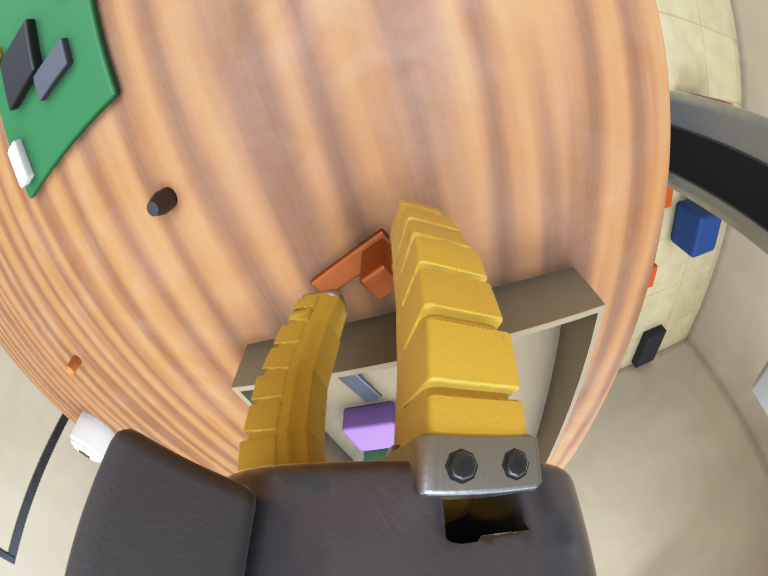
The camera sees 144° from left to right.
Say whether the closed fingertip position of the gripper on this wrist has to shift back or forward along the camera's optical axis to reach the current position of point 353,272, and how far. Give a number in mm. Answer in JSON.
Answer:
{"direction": "forward", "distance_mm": 46}

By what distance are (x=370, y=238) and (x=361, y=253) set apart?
0.01 meters

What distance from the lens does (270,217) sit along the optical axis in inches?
6.65

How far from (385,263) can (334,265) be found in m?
0.05

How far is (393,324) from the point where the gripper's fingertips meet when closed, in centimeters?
6.5

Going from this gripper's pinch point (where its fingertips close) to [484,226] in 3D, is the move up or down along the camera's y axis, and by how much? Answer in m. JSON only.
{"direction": "up", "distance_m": 0.039}

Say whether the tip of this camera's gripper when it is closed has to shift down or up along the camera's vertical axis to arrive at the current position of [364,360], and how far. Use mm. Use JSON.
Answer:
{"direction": "down", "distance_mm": 42}

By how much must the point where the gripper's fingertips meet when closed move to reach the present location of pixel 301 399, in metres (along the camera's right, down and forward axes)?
(-0.031, 0.035, -0.046)

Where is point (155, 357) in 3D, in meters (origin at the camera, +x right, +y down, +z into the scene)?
(-0.233, 0.071, 0.245)

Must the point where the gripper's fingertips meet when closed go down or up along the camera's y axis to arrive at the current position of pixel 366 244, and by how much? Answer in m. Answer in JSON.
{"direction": "up", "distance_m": 0.027}

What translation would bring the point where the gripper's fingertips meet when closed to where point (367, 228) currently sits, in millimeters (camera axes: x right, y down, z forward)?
(-13, -37, 34)

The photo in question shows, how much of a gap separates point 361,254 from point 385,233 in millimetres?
20

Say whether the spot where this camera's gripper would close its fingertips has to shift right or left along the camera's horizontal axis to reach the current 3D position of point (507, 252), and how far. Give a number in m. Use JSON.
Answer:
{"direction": "right", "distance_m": 0.077}

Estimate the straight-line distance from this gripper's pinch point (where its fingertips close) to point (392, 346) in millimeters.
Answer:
57

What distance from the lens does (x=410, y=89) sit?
0.13 m

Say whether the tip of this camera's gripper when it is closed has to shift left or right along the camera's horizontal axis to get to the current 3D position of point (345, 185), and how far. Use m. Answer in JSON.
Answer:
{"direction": "left", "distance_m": 0.024}

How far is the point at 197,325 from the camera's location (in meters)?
0.22

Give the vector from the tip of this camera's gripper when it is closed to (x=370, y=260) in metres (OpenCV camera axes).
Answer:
(-0.010, -0.016, 0.011)

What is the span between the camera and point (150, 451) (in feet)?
0.09

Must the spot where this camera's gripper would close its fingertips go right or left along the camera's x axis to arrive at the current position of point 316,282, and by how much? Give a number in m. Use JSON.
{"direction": "left", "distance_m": 0.046}
